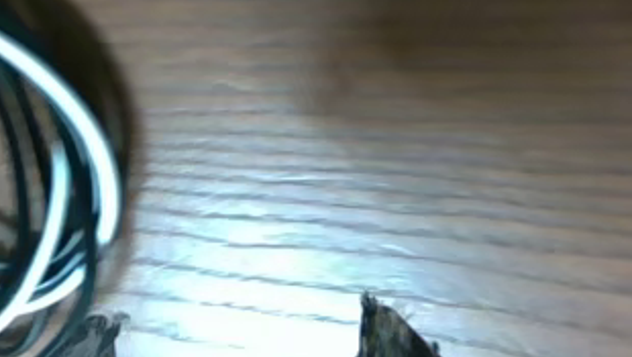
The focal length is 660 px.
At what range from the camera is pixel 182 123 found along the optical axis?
6.21 inches

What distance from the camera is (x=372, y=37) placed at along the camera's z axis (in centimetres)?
14.8

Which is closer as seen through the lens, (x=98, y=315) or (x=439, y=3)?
(x=439, y=3)

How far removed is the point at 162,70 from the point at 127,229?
1.65 inches

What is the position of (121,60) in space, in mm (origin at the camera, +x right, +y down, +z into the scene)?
(-48, -29, 156)

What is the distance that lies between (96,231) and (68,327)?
30mm

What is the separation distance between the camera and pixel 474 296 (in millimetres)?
158

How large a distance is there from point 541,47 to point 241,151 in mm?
69

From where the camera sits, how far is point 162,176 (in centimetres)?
16.1

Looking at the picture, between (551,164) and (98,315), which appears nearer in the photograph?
(551,164)

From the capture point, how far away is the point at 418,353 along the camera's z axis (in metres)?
0.087

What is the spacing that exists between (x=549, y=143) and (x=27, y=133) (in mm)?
125

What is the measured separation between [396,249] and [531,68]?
0.049m

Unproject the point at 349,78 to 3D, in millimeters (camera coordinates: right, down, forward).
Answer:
(7, -23, 151)

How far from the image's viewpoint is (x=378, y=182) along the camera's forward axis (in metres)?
0.155

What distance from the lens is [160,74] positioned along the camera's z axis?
156 mm

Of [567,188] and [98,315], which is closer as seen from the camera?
[567,188]

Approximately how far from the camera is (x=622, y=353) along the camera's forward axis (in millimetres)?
157

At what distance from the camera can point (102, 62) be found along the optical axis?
157 mm

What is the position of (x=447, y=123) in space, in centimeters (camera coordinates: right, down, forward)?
(2.8, -1.2, 15.1)

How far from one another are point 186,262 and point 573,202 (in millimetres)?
90
